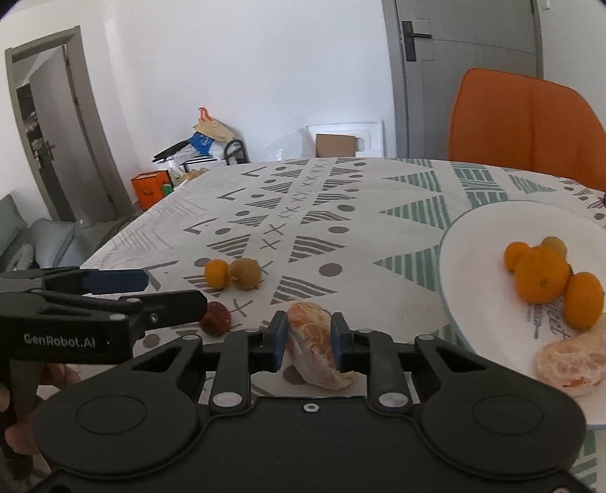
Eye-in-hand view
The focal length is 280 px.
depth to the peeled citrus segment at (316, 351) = 116 mm
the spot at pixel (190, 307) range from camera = 144 mm
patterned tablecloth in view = Yes
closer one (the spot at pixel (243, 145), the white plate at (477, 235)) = The white plate at (477, 235)
